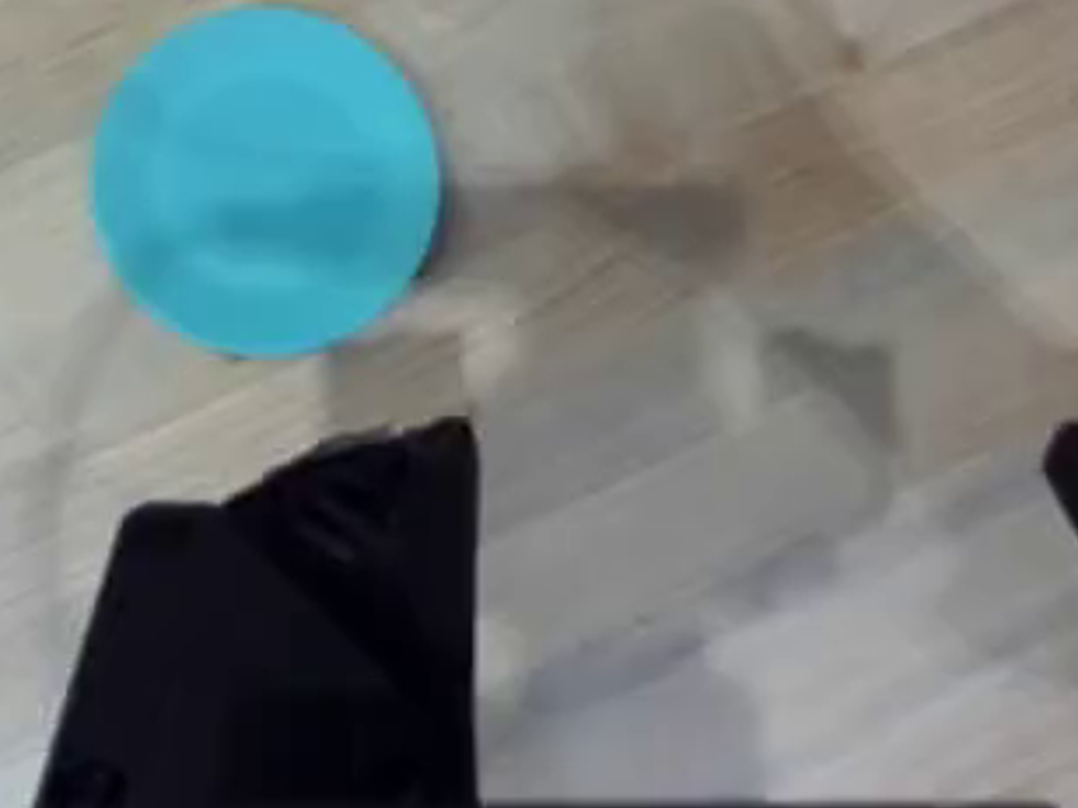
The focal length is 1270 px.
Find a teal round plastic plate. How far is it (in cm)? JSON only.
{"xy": [264, 159], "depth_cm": 42.3}
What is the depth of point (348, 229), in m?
0.423
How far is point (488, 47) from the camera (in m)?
0.430
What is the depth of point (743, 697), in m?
0.437
